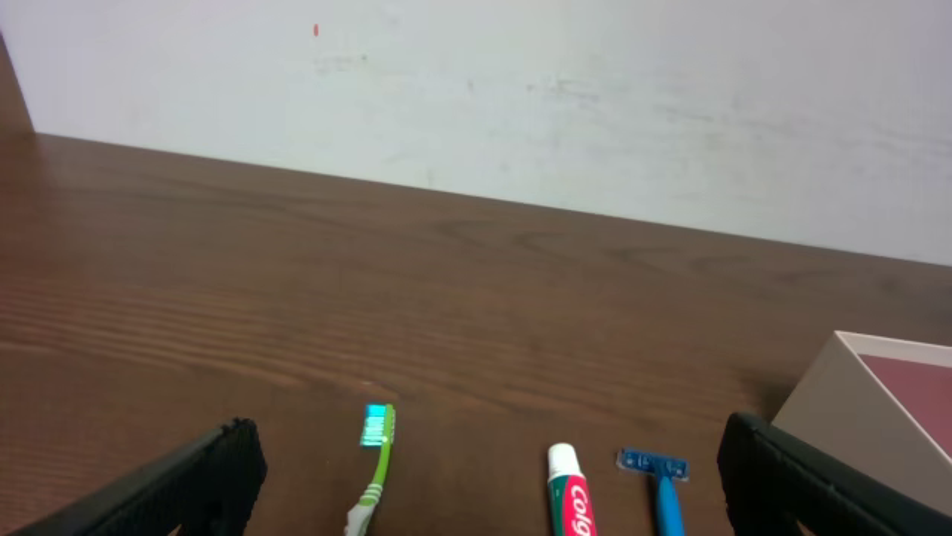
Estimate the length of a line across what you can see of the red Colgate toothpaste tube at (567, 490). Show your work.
Real size ≈ 2.0 cm
Opposite edges: (550, 492), (587, 488)
Apparent size = √((587 − 550)² + (492 − 488)²) = 37 px
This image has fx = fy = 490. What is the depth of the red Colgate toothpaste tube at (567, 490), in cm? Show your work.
Distance = focal length × real size / apparent size = 490 × 2.0 / 37 = 26.5 cm
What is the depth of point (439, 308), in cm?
40.4
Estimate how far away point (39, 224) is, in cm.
42.5
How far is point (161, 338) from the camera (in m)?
0.330
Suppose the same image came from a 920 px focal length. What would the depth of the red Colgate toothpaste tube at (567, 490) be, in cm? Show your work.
Distance = focal length × real size / apparent size = 920 × 2.0 / 37 = 49.7 cm
